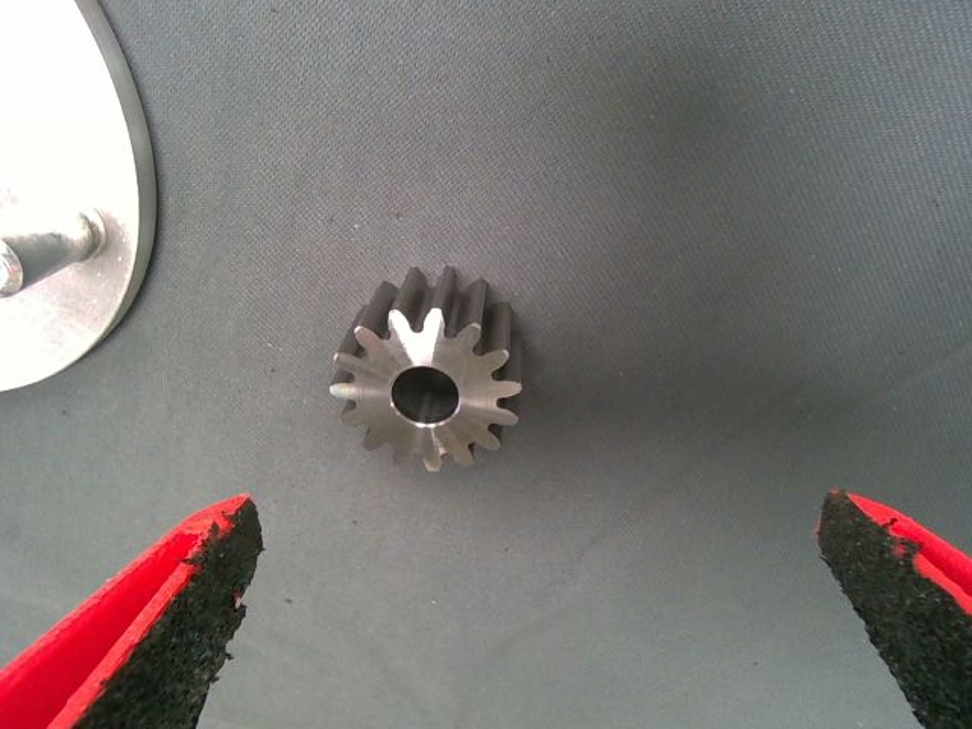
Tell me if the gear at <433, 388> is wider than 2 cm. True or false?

True.

